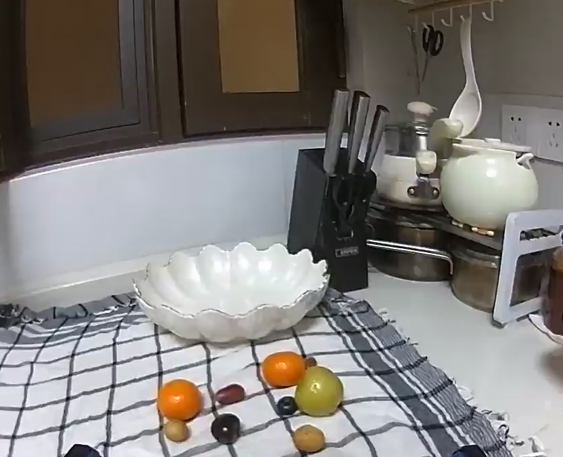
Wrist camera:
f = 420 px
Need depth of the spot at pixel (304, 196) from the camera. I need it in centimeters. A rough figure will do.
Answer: Around 70 centimeters.
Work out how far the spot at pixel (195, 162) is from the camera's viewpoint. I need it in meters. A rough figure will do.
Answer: I'd say 0.74 meters.
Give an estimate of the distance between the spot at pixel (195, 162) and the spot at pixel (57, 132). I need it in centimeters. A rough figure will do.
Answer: Close to 31 centimeters.
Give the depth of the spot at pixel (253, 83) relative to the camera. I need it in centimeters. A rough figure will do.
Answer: Depth: 83 centimeters.
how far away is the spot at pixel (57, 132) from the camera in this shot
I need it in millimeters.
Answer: Roughly 755 millimeters.
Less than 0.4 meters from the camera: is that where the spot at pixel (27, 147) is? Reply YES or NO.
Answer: NO.
